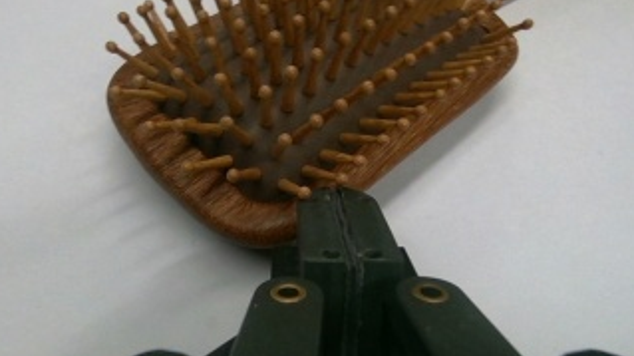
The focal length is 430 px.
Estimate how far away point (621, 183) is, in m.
0.136
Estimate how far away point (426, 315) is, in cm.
6.4
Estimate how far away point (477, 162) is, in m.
0.138
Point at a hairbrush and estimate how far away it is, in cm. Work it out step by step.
Pixel: (281, 94)
Opposite edges: (110, 103), (472, 103)
Size in the image = 472 − 110 = 362 px
True size ≈ 9.9 cm
Distance = focal length × true size ÷ size in the image = 430 × 9.9 ÷ 362 = 11.8 cm
